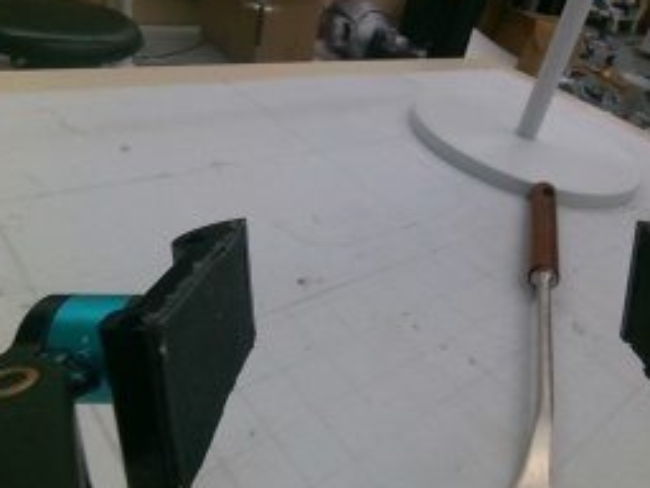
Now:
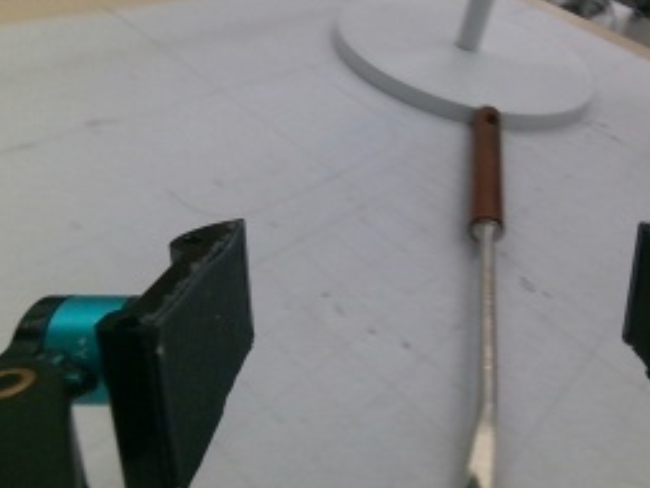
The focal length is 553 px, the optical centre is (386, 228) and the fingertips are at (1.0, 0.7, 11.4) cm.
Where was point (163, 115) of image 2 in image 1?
[270, 164]
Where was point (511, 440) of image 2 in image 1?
[564, 447]
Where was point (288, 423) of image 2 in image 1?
[374, 405]
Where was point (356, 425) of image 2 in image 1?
[431, 415]
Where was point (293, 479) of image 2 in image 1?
[378, 447]
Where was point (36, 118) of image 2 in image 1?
[172, 156]
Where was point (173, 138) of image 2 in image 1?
[279, 182]
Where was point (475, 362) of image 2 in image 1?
[533, 380]
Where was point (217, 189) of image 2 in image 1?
[314, 224]
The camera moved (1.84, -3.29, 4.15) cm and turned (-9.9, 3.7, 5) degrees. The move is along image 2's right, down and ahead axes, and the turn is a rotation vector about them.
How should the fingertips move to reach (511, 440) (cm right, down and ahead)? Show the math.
Same point in image 1: (564, 447)
Lens distortion: small
Corrected for the turn = (564, 447) rotated by (9.9, -3.7, -5) degrees = (531, 326)
Shift in y = 326 − 440 = -114 px
Pixels from centre = 326 − 228 = 98 px
Depth = (focal length × move down − pixels from centre × move ahead) / shift = (553 × (-3.29) − 98 × 4.15) / (-114) = (-1819.37 − 406.7) / (-114) = -2226.07 / (-114) = 19.5 cm
Right of the camera = (x − centre x) × depth / focal length = (511 − 386) × 19.5 / 553 = 4.4 cm
Down from the camera = (y − centre y) × depth / focal length = (440 − 228) × 19.5 / 553 = 7.5 cm
Offset = (right, down, depth) − fingertips = (4.4, 7.5, 19.5) − (1.0, 0.7, 11.4) = (3.4, 6.8, 8.1) cm
Between the fingers? no
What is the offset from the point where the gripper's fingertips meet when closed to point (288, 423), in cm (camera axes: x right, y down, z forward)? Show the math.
Same point in image 1: (374, 405)
Lens distortion: small
Corrected for the turn = (374, 405) rotated by (9.9, -3.7, -5) degrees = (350, 307)
Shift in y = 307 − 423 = -116 px
Pixels from centre = 307 − 228 = 79 px
Depth = (focal length × move down − pixels from centre × move ahead) / shift = (553 × (-3.29) − 79 × 4.15) / (-116) = (-1819.37 − 327.85) / (-116) = -2147.22 / (-116) = 18.5 cm
Right of the camera = (x − centre x) × depth / focal length = (288 − 386) × 18.5 / 553 = -3.3 cm
Down from the camera = (y − centre y) × depth / focal length = (423 − 228) × 18.5 / 553 = 6.5 cm
Offset = (right, down, depth) − fingertips = (-3.3, 6.5, 18.5) − (1.0, 0.7, 11.4) = (-4.3, 5.8, 7.1) cm
Between the fingers? no
